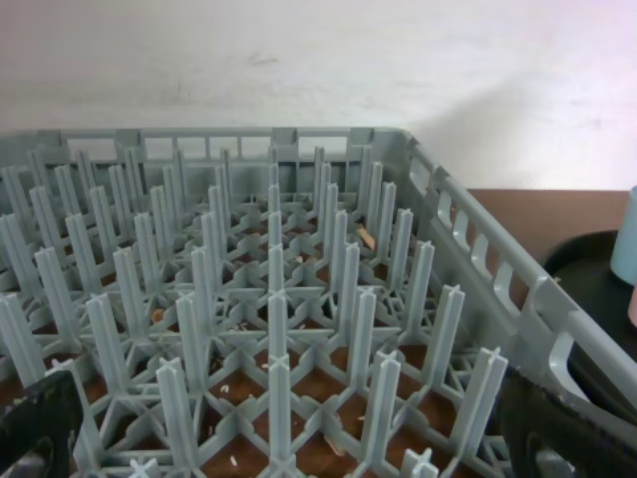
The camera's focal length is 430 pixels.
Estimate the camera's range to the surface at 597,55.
56.4 cm
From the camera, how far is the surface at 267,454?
24.9 cm
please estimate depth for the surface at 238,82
56.1 cm
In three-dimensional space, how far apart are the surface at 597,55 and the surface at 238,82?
46.1 cm
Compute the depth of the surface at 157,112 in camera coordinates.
57.5 cm
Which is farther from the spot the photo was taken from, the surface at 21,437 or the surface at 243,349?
The surface at 243,349
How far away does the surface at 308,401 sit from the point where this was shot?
28.0 cm
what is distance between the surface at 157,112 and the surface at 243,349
40.4 cm
